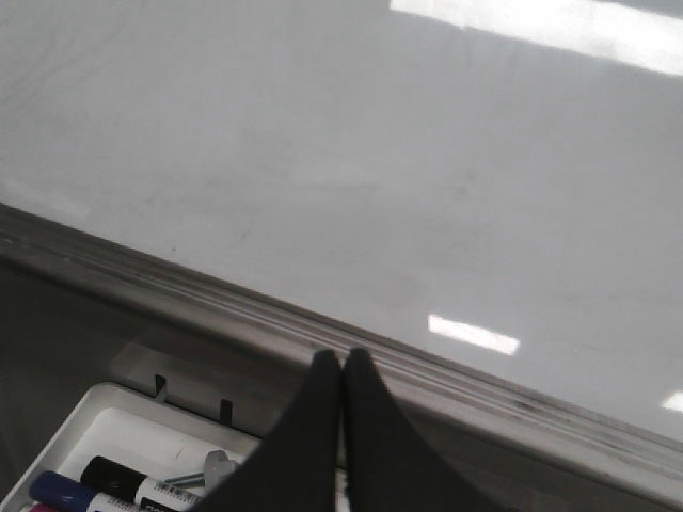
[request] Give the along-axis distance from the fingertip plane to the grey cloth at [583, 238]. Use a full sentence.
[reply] The camera can't see the grey cloth from here.
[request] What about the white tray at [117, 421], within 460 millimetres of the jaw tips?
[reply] yes
